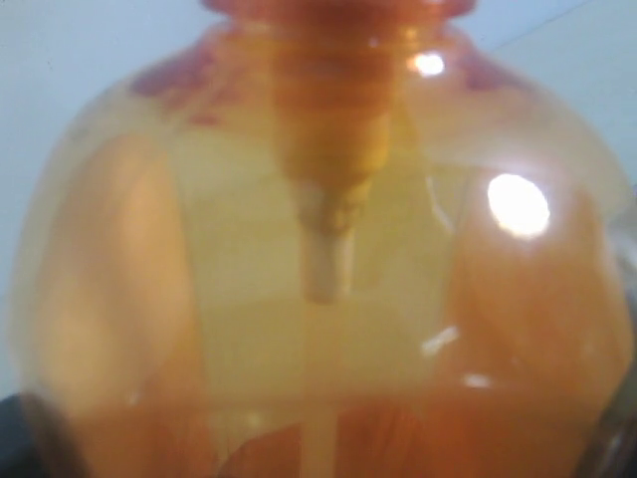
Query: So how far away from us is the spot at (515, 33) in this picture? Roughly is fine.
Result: 20 inches
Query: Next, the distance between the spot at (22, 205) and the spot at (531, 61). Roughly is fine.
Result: 20 inches
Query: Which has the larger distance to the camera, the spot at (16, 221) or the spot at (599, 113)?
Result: the spot at (16, 221)
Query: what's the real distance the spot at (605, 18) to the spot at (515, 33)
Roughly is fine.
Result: 3 inches
